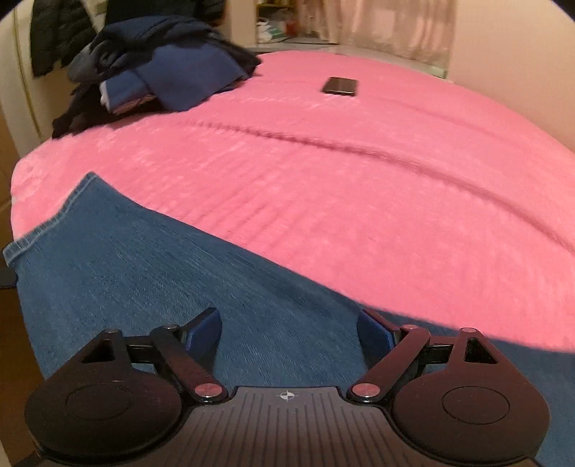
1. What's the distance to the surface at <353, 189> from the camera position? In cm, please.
I'd estimate 21.6 centimetres.
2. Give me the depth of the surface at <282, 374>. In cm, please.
11.6 centimetres or so.
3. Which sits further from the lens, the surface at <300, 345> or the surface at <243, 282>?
the surface at <243, 282>
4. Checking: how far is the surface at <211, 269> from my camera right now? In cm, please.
The surface at <211, 269> sits about 15.6 centimetres away.
